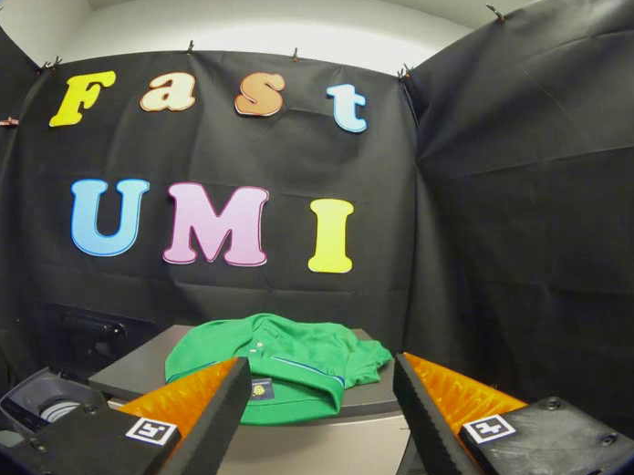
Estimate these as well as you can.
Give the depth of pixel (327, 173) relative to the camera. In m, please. 1.108m, roughly.
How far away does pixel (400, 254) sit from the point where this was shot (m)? Approximately 1.115m.
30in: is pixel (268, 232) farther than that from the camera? Yes
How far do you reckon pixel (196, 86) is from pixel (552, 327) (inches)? My estimate is 60.4in.
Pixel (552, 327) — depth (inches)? 21.8in from the camera.
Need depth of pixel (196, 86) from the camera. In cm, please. Around 100.5cm.
